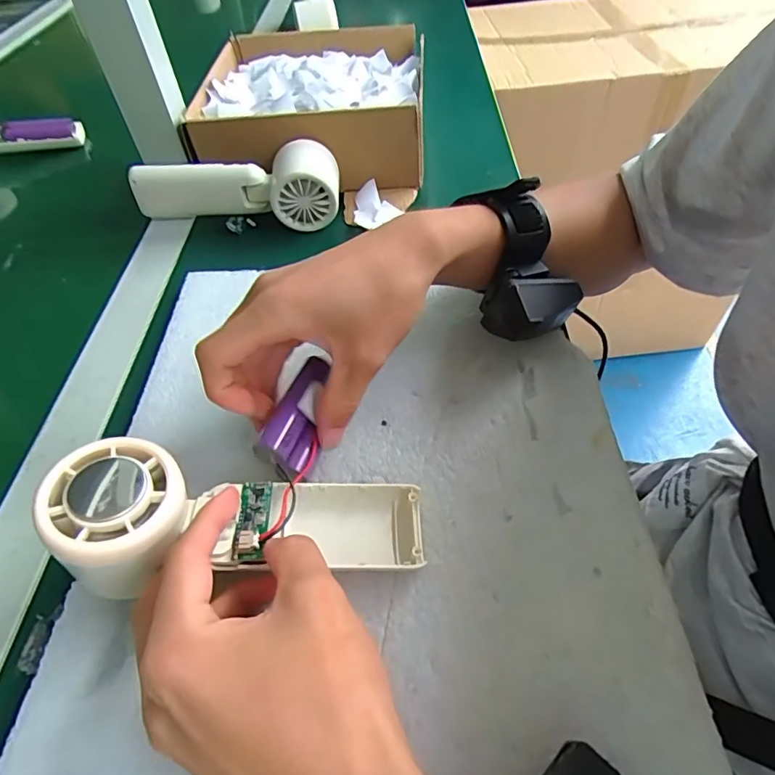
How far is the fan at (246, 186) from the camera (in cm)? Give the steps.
Edges: (139, 209), (339, 178)
True size ≈ 17.3 cm
Size in the image = √((339 - 139)² + (209 - 178)²) = 202 px
Focal length ≈ 510 px
Depth = focal length · true size / size in the image = 510 · 17.3 / 202 = 43.7 cm
